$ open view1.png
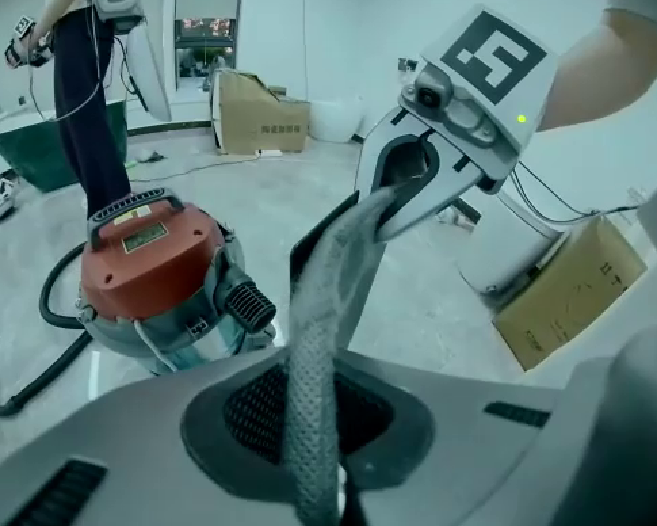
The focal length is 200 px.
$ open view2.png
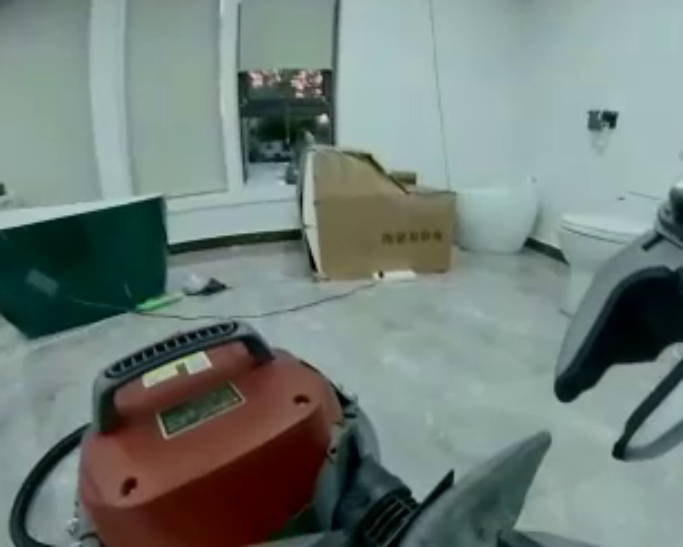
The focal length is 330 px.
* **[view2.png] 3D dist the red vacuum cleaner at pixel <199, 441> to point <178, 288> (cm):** 187.0
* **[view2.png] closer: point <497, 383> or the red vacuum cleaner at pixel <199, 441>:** red vacuum cleaner at pixel <199, 441>
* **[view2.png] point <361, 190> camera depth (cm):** 167.7
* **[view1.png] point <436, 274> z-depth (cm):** 96.9
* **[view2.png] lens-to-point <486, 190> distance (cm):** 228.2
